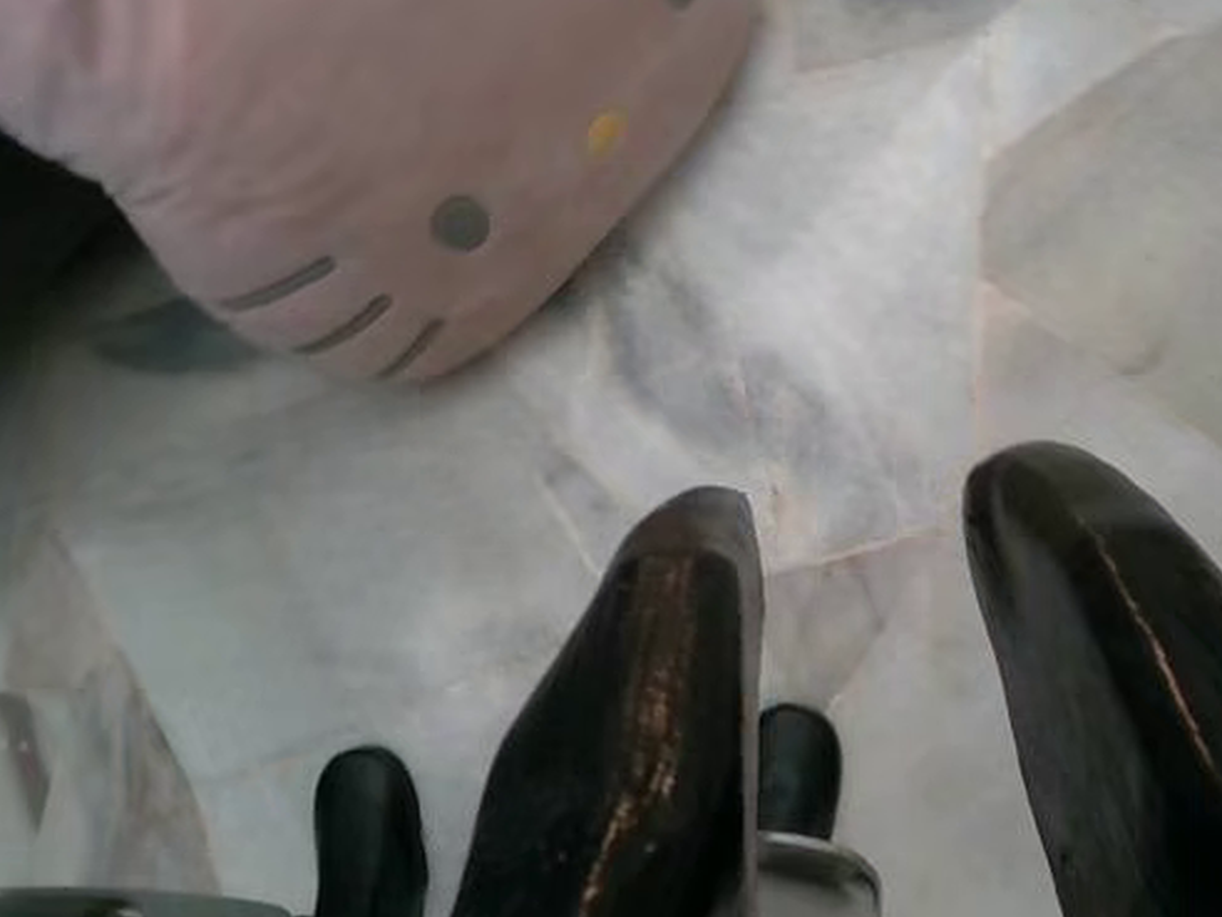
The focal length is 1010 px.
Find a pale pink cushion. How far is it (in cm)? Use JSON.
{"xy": [371, 115], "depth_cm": 48.5}
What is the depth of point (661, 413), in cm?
68.4
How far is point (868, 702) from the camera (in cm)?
64.4
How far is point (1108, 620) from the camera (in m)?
0.068
